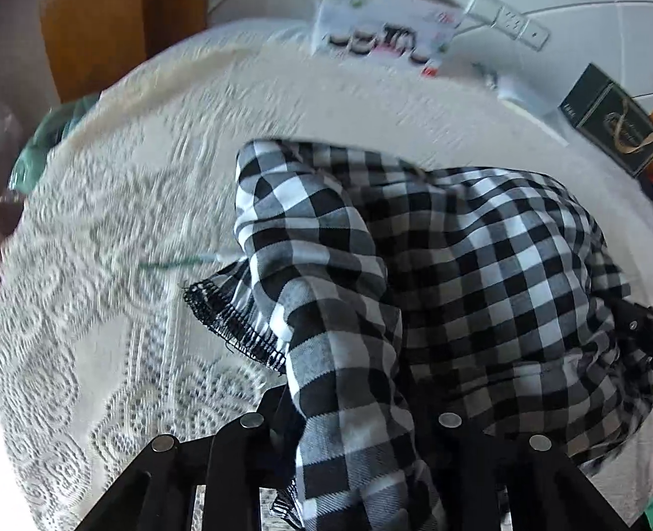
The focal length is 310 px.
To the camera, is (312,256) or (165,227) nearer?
(312,256)

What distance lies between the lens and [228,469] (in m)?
0.056

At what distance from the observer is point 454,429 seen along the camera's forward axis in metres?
0.069

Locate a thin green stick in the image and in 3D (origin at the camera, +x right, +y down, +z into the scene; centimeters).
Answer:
[172, 263], at (-10.9, -0.2, 19.7)

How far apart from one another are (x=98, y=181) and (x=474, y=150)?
0.402 m

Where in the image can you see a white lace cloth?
[113, 333]

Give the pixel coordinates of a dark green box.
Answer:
(613, 120)

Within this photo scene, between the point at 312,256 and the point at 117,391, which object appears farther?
the point at 117,391

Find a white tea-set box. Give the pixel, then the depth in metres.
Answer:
(385, 26), 0.294 metres

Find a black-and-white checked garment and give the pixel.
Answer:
(469,264)

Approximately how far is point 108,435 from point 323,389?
17.2 centimetres

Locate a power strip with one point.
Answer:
(509,21)

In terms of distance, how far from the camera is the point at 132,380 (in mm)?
156

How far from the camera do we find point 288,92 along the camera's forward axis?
0.305m

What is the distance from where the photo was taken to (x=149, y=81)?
0.972ft

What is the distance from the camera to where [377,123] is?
11.80 inches

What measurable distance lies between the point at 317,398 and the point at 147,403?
0.476 feet

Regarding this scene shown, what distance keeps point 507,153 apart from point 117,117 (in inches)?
18.95

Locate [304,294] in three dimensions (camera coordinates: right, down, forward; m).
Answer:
(-0.007, 0.009, 0.090)

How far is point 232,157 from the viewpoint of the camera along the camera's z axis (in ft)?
0.814

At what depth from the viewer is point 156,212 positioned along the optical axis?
0.214 meters

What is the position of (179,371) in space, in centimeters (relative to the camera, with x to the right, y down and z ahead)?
(-9.2, 6.4, 16.5)

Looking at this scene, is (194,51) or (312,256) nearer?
(312,256)
